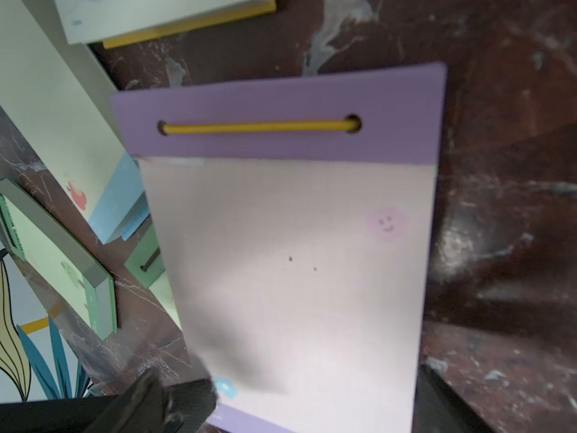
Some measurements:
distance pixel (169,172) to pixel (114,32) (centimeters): 5.8
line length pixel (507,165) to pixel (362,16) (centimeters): 5.0
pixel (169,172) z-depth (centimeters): 9.2
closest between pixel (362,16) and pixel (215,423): pixel (362,16)
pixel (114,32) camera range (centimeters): 10.8
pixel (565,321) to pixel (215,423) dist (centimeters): 14.1
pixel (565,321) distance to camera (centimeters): 8.6
